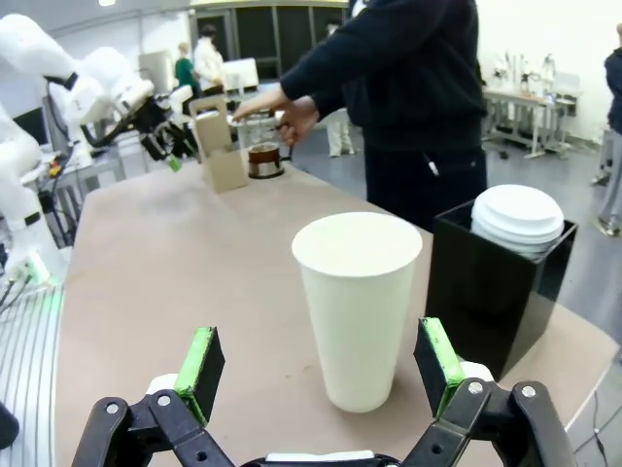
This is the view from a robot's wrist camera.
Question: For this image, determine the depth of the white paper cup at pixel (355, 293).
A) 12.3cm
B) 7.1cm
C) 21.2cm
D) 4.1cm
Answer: C

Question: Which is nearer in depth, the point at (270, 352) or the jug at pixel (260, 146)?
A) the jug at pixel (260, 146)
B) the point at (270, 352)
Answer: B

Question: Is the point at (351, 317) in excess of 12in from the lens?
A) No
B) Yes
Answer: A

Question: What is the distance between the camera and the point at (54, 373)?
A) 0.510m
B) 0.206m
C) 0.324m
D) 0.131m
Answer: A

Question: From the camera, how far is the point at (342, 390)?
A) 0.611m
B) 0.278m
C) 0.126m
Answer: B

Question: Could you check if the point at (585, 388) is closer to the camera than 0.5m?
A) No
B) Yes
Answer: B

